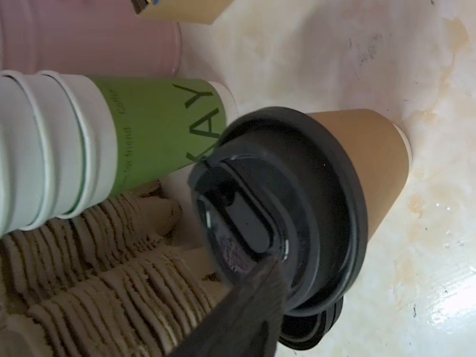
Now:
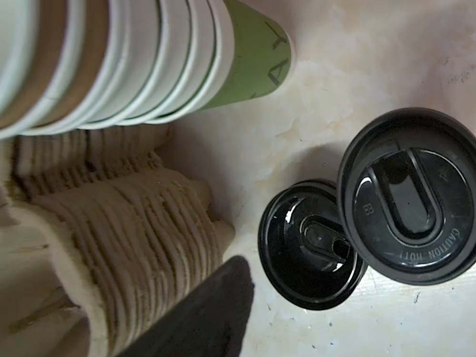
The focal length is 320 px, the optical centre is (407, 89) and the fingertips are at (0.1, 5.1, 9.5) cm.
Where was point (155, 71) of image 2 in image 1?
out of view
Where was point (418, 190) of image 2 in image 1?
[249, 204]
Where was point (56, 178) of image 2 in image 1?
[53, 284]
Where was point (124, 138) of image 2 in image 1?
[115, 230]
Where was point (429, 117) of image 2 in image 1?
[255, 118]
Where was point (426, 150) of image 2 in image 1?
[236, 157]
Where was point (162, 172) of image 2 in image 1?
[156, 251]
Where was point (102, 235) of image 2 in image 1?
[77, 326]
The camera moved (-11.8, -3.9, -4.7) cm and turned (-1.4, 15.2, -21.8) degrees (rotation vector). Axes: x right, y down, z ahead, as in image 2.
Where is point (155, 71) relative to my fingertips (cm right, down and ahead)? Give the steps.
Match in image 1: out of view, so can't triangulate
Estimated depth ~ 14.5 cm
Right of the camera = (x - centre x) * depth / focal length = (155 - 407) * 14.5 / 320 = -11.4 cm
Down from the camera = (y - centre y) * depth / focal length = (71 - 89) * 14.5 / 320 = -0.8 cm
From the fingertips = (right, down, depth) - fingertips = (-11.4, -0.8, 14.5) - (0.1, 5.1, 9.5) = (-11.5, -5.9, 5.0) cm
Would closing now pinch that exact spot? no
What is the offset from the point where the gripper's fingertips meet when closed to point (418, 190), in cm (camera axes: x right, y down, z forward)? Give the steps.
Match in image 1: (249, 204)
Lens distortion: small
Corrected for the turn = (249, 204) rotated by (1.4, -15.2, 21.8) degrees = (88, 120)
Parallax in x = 88 - 418 = -330 px
Pixels from centre = 88 - 407 = -319 px
Depth = (focal length * move right - pixels from centre * move ahead) / parallax = (320 * (-11.8) - (-319) * (-4.7)) / (-330) = (-3776 - 1499.3) / (-330) = -5275.3 / (-330) = 16.0 cm
Right of the camera ~ 0.6 cm
Down from the camera ~ 4.7 cm
From the fingertips = (right, down, depth) - fingertips = (0.6, 4.7, 16.0) - (0.1, 5.1, 9.5) = (0.5, -0.4, 6.5) cm
Would closing now pinch that exact spot? no
